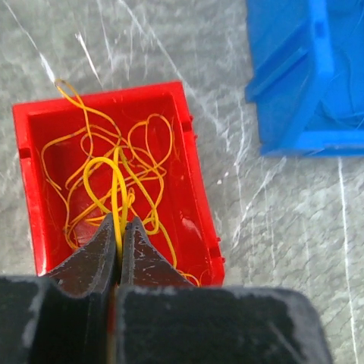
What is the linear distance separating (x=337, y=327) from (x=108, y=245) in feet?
0.980

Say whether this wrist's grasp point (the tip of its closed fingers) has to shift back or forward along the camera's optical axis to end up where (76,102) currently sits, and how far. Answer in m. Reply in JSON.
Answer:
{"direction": "forward", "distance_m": 0.066}

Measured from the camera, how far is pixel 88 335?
51mm

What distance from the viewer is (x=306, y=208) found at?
1.087ft

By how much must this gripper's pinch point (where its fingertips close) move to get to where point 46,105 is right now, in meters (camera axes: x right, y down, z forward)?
(-0.065, -0.070, 0.063)

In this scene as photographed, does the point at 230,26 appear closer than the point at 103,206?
No

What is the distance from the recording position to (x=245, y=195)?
31.9 cm

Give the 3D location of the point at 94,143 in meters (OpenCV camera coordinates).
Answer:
(-0.076, -0.033, 0.276)

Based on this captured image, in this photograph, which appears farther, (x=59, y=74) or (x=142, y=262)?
(x=59, y=74)

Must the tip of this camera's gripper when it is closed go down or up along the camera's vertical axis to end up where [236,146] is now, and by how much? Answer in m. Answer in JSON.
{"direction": "up", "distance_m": 0.052}

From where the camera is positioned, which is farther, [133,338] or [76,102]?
[76,102]

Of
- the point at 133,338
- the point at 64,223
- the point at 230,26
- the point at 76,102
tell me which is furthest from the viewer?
the point at 230,26

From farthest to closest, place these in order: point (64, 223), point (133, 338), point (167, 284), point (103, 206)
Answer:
point (103, 206) → point (64, 223) → point (167, 284) → point (133, 338)

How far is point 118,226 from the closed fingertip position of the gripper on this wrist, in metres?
0.025

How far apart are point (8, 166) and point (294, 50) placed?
0.814 feet

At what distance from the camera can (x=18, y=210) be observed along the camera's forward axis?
0.884ft

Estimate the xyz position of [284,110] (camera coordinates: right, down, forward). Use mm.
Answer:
(79, -56, 270)

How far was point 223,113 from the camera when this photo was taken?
326mm

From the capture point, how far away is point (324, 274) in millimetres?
326

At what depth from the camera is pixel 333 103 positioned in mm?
352

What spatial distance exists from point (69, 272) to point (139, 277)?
18 millimetres

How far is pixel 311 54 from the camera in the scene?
0.228 meters

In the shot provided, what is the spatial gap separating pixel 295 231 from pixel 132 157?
0.170 m

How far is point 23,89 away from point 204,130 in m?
0.173

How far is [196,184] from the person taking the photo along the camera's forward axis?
0.229m

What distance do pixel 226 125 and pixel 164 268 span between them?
255 millimetres

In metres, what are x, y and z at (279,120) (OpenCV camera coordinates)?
(0.078, -0.050, 0.279)
